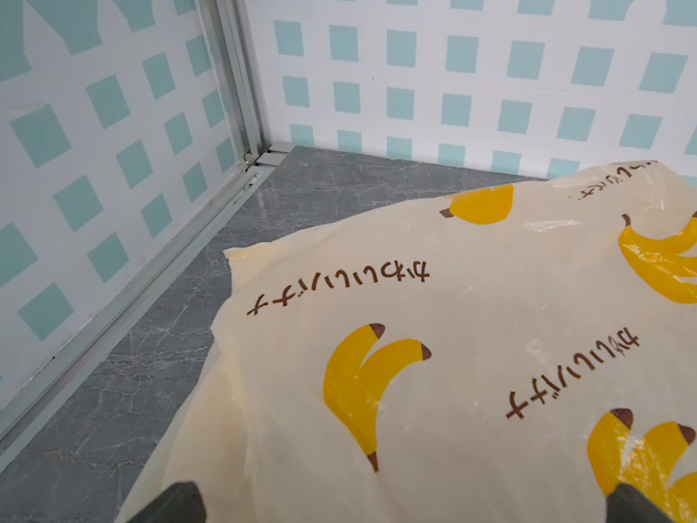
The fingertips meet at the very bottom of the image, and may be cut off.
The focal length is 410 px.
Q1. Is the closest approach of the TCP's axis to the plastic bag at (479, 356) within 0.02 meters?
Options: No | Yes
A1. No

Q2. Would the gripper still be short of the yellow fruit at (483, 206) after advancing 0.26 meters in the direction it points?
Options: No | Yes
A2. No

Q3. Say the move that gets the fingers lined up with the yellow fruit at (483, 206).
Options: 0.049 meters left, 0.020 meters up | 0.049 meters right, 0.020 meters up
A3. 0.049 meters right, 0.020 meters up

Q4. Teleop check — nudging the hand 0.035 meters forward, would it still be short of the plastic bag?
Options: Yes | No
A4. Yes

